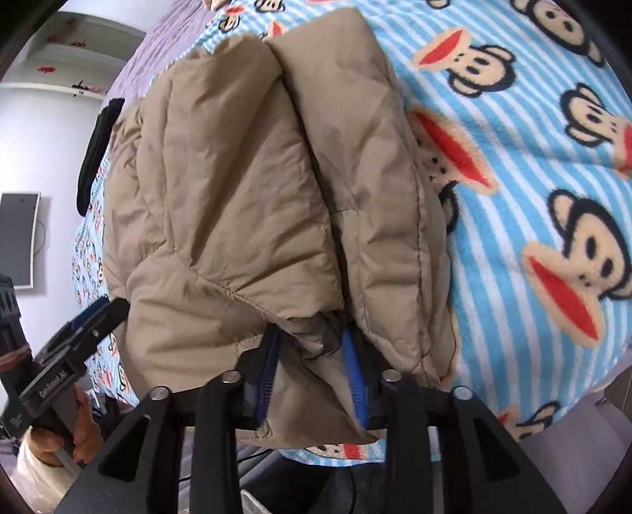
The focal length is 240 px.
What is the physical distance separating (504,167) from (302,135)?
11.1 cm

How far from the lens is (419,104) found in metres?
0.117

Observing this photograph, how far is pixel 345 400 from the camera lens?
4.38 inches

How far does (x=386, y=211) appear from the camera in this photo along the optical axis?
0.279 feet

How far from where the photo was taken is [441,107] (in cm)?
10.9

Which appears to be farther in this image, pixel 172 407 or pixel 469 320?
pixel 469 320

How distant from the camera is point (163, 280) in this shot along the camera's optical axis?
0.382 feet

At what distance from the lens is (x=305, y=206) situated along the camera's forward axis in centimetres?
9.7

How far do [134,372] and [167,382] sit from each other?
0.126 feet

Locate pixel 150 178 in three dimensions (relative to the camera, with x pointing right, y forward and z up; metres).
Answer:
(-0.099, 0.120, 0.057)

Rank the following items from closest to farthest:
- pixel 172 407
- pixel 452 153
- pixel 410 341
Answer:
pixel 172 407 → pixel 410 341 → pixel 452 153

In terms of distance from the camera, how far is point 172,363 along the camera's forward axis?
11.8 cm

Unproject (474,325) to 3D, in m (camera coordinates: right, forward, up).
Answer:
(0.087, 0.105, -0.029)

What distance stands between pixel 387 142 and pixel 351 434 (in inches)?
5.86

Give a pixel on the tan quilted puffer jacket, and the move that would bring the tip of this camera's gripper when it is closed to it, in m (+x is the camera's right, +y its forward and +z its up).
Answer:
(252, 206), offset (-0.025, -0.032, 0.063)

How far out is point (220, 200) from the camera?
99 millimetres

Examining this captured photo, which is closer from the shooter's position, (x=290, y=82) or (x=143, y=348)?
(x=290, y=82)

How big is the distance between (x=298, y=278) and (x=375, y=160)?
56mm
